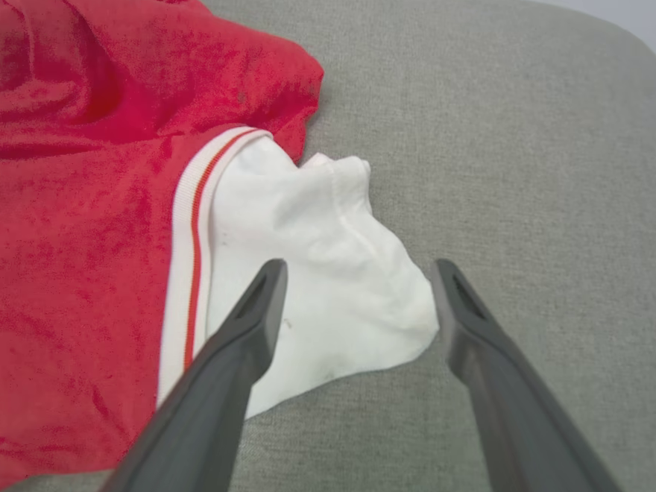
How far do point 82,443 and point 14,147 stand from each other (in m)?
0.14

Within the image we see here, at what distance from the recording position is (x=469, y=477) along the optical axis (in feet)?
0.48

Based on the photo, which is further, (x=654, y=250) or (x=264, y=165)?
(x=654, y=250)

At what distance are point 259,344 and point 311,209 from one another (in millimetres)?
87

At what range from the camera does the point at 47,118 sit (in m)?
0.19

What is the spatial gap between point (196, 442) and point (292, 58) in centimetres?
19.5

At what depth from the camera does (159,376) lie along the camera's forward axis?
151mm

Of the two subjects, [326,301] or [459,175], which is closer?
[326,301]

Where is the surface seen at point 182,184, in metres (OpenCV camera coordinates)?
(-0.063, -0.027, 0.163)

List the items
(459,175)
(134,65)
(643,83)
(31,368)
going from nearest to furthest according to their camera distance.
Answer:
(31,368), (134,65), (459,175), (643,83)

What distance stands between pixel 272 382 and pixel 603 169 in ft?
0.78

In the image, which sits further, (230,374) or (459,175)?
(459,175)

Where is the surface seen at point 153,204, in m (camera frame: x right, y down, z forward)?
(-0.079, -0.019, 0.171)

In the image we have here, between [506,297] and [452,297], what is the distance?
0.349 feet

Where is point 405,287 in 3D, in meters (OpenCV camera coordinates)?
(0.035, 0.019, 0.163)

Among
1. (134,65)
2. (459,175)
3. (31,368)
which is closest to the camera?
(31,368)

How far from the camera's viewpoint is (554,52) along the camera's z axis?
28.0 centimetres

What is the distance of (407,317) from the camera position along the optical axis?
16.2cm

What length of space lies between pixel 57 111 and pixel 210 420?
19.7cm

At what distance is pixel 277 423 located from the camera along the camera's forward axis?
0.503 feet

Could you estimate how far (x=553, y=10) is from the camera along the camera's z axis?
325mm

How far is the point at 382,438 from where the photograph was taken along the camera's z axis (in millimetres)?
152

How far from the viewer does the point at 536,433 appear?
0.194 feet
